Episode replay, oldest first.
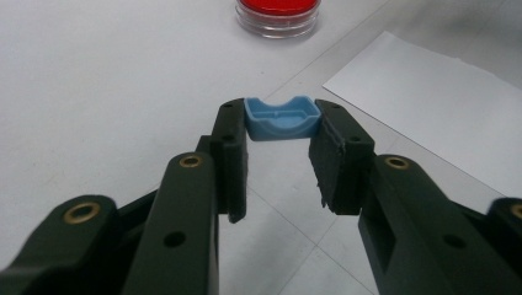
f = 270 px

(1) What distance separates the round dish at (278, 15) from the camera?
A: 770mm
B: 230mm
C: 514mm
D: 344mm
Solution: B: 230mm
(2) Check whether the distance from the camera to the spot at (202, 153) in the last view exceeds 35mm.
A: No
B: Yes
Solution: B: Yes
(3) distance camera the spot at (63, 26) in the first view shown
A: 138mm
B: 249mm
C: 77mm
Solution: B: 249mm
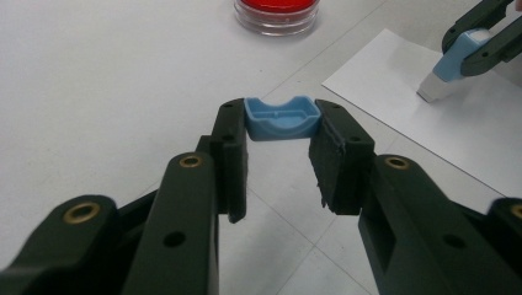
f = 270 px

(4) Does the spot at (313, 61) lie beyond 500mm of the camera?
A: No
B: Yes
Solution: A: No
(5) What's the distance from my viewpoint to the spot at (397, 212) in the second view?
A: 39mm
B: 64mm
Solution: B: 64mm
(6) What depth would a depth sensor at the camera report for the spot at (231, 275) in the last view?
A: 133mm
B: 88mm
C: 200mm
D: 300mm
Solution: A: 133mm
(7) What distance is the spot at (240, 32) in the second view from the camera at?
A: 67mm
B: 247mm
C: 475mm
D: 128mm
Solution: B: 247mm
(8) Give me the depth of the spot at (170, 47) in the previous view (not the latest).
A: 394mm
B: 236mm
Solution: B: 236mm
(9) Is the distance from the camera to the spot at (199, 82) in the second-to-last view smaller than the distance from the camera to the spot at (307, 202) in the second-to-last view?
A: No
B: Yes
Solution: A: No
